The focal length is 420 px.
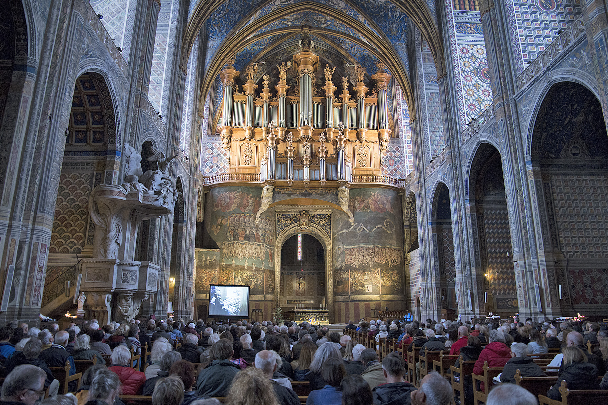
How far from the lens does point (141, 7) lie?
525 inches

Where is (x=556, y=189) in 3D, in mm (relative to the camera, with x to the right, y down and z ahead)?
(7701, -398, 12797)

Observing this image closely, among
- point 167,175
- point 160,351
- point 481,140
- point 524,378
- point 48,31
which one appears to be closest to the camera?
point 524,378

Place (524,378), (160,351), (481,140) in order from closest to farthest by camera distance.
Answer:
(524,378) < (160,351) < (481,140)

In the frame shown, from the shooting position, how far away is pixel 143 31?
43.9 feet

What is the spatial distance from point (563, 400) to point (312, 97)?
25.2 metres

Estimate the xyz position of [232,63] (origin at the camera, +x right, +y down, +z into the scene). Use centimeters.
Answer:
(-461, -898, 2703)

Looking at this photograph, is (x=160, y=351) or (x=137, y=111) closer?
(x=160, y=351)

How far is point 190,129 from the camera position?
20.8m

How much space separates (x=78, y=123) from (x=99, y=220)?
10.3 ft

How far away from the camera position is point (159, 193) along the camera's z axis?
443 inches

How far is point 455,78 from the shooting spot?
17.8m

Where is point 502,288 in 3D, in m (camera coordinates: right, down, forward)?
(7.78, 3.40, 16.47)

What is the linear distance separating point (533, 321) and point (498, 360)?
7915 millimetres

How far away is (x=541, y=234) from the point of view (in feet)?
39.7

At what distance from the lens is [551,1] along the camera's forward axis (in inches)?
539

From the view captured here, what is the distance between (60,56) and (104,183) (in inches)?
125

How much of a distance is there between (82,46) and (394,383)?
980 centimetres

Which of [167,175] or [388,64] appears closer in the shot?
[167,175]

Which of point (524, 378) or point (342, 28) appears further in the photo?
point (342, 28)

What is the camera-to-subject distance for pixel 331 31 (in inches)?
1059

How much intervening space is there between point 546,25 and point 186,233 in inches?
655

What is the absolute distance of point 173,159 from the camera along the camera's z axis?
16.8 metres
